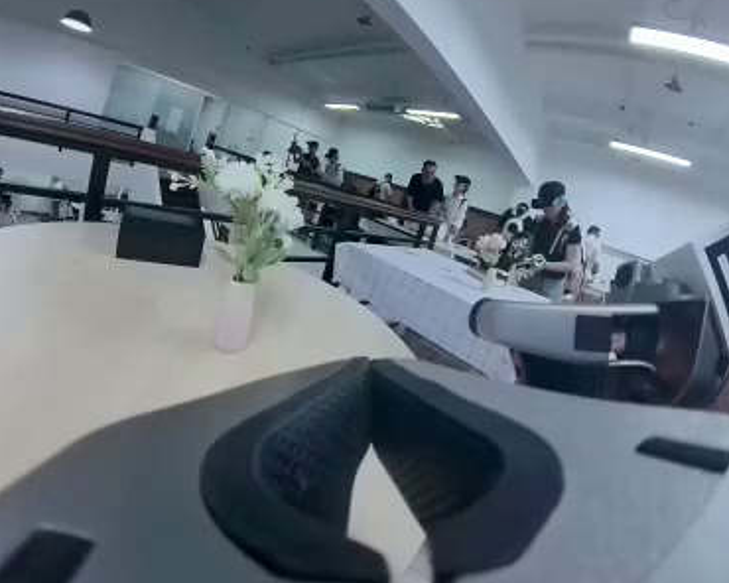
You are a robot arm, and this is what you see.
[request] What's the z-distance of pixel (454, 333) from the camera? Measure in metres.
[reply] 1.259 metres
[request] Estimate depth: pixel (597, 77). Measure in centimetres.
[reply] 257.4 centimetres
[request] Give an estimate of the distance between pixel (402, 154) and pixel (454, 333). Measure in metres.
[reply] 4.848 metres
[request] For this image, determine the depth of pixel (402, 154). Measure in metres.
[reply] 5.212 metres
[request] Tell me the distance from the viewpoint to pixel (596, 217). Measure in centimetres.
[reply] 427.8 centimetres
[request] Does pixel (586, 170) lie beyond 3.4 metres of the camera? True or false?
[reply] true
